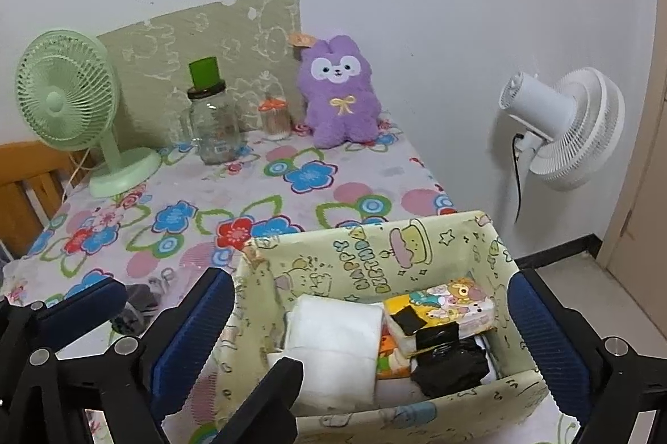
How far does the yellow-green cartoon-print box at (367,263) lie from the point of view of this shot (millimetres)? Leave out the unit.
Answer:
278
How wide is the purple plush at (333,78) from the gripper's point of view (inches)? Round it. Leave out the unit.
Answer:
5
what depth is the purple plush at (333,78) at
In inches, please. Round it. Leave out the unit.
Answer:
24
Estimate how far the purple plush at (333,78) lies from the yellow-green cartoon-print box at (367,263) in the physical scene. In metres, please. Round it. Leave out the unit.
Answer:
0.41
